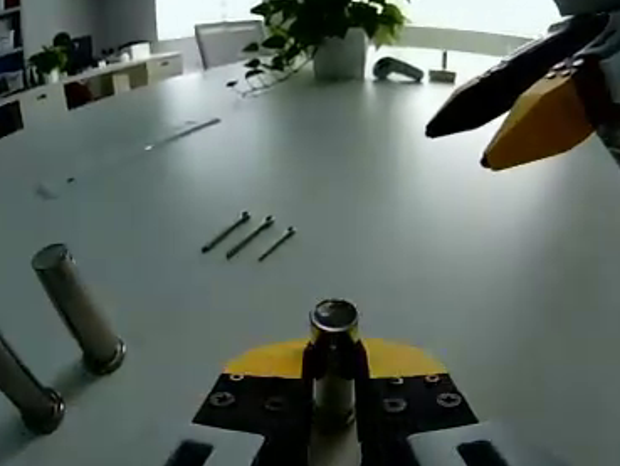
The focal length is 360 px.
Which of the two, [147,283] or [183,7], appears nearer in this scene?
[147,283]

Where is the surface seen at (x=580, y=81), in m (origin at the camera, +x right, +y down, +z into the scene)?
(0.089, -0.046, 0.083)

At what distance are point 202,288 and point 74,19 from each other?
5.792m

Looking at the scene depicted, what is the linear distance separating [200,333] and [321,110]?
44.3 cm

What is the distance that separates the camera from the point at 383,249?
228mm

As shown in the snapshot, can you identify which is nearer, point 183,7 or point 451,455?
point 451,455

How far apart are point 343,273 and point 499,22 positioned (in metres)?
2.454

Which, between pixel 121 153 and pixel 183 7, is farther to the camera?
pixel 183 7

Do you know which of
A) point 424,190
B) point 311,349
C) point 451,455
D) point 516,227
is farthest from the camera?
point 424,190

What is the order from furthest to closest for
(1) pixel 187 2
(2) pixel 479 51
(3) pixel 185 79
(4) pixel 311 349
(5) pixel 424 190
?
(1) pixel 187 2 > (2) pixel 479 51 > (3) pixel 185 79 > (5) pixel 424 190 > (4) pixel 311 349

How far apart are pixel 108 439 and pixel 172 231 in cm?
16.9

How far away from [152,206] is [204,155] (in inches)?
4.79

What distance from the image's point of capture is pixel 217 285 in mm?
206

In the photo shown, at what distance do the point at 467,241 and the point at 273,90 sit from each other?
601mm

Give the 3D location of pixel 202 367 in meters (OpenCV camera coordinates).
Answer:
(-0.051, 0.065, 0.156)

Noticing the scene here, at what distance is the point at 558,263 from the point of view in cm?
19.6

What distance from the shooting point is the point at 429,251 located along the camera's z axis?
22.3cm

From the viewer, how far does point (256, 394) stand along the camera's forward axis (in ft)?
0.264

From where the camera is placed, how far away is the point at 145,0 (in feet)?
11.415

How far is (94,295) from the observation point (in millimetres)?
195

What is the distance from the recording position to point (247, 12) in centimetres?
285.9

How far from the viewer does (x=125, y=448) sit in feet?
0.378

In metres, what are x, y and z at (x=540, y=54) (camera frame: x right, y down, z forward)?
(0.129, -0.095, 0.150)
